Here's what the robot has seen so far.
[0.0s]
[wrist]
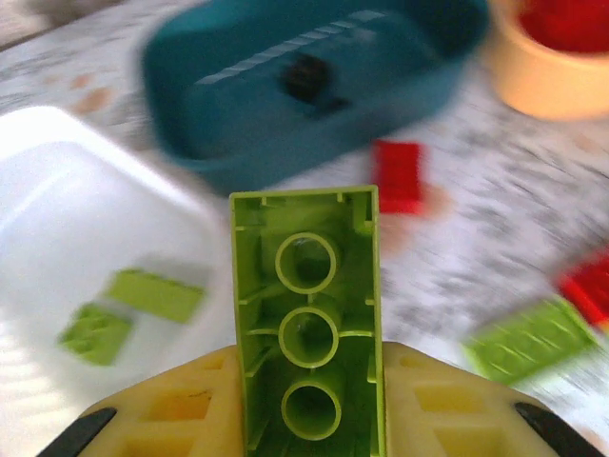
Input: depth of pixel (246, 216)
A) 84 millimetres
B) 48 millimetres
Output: A)
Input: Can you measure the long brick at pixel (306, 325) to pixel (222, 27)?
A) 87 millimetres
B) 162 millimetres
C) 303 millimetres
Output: C)
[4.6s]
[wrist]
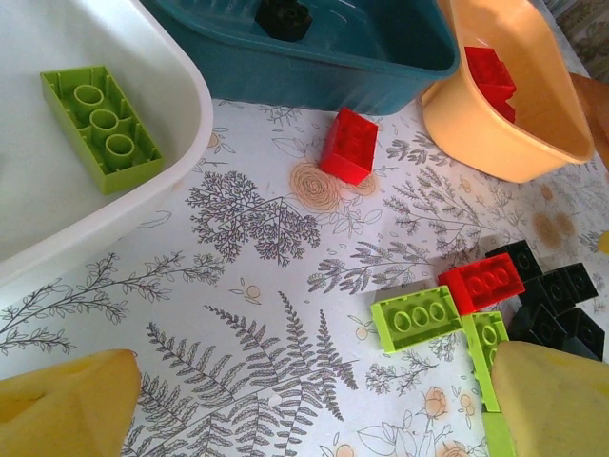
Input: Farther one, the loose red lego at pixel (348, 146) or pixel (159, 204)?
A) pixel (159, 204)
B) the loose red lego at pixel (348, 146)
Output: B)
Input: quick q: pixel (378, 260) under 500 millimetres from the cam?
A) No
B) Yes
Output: B)
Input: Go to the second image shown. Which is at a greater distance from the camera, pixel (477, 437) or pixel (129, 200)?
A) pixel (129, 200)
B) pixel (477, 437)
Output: B)
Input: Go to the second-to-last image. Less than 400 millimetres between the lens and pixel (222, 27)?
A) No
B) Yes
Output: B)
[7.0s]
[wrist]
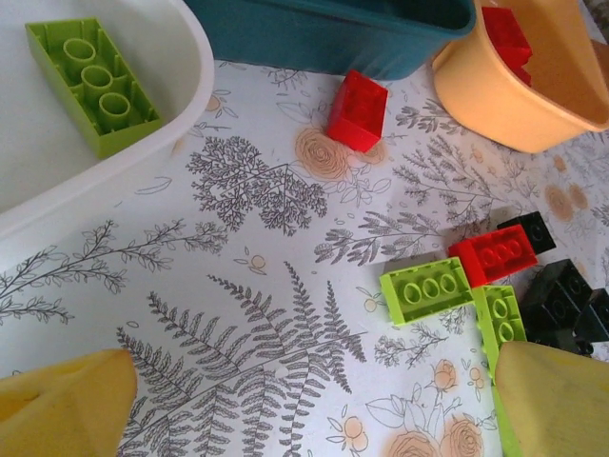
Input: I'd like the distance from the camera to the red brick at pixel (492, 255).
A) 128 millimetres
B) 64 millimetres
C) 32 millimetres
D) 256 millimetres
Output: D)
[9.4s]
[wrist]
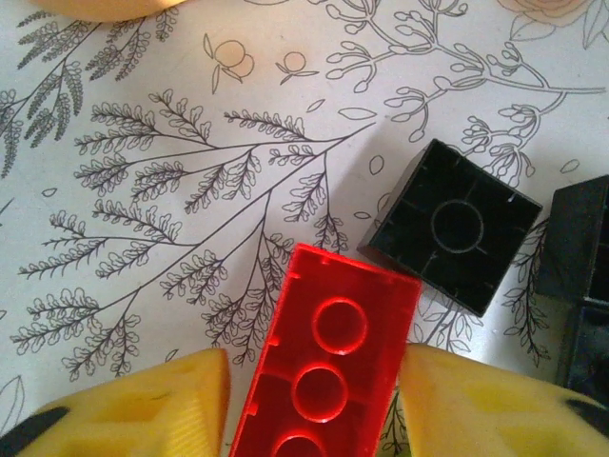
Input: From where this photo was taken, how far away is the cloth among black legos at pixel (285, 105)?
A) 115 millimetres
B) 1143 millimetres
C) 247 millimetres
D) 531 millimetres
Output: A)
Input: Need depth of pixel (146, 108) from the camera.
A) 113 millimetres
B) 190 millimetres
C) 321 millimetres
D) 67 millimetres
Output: A)
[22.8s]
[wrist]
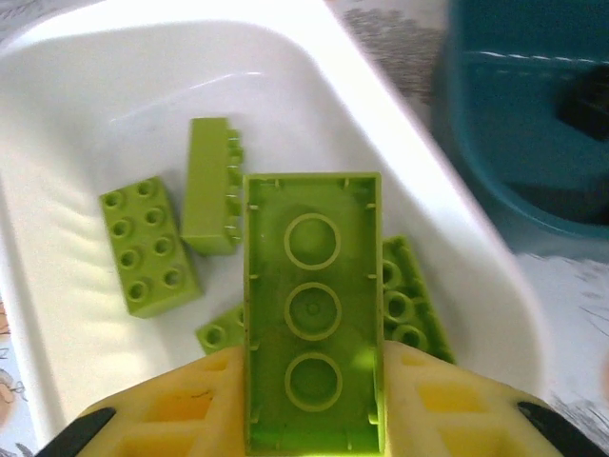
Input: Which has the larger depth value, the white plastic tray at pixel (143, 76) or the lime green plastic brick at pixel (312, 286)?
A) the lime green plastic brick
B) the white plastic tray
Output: B)
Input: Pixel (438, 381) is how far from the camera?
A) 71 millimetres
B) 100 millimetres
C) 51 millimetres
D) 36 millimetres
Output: A)
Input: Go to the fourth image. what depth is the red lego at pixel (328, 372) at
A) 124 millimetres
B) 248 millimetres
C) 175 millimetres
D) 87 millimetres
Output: D)
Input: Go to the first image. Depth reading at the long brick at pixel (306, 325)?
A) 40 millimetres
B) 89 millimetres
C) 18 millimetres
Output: B)
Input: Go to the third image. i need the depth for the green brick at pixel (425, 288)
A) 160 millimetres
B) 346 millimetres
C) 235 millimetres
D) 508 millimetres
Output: C)
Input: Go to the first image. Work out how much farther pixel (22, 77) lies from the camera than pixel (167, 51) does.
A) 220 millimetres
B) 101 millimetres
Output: B)
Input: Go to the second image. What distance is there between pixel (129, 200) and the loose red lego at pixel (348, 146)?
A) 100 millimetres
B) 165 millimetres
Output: B)
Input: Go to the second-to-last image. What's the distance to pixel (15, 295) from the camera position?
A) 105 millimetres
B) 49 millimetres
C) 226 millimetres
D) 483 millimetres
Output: A)
